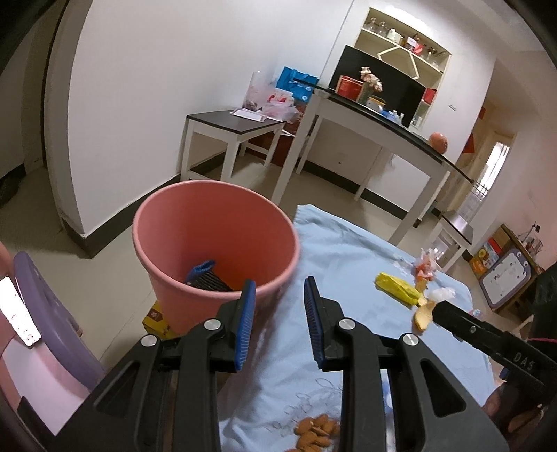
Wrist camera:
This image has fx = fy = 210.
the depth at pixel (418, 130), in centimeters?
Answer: 151.5
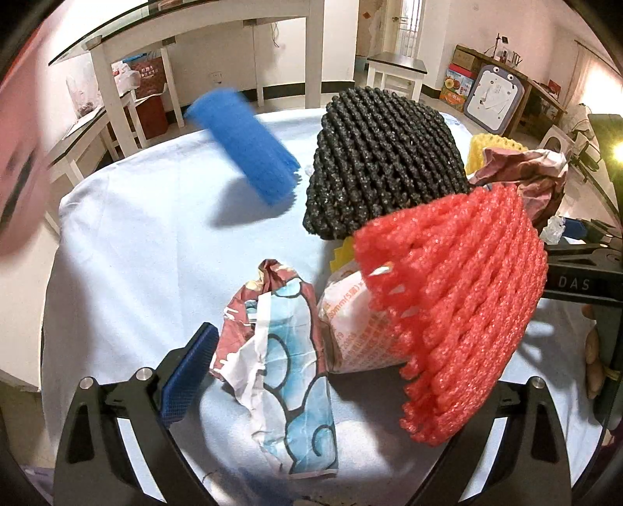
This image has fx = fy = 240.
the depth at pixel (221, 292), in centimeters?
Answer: 13.0
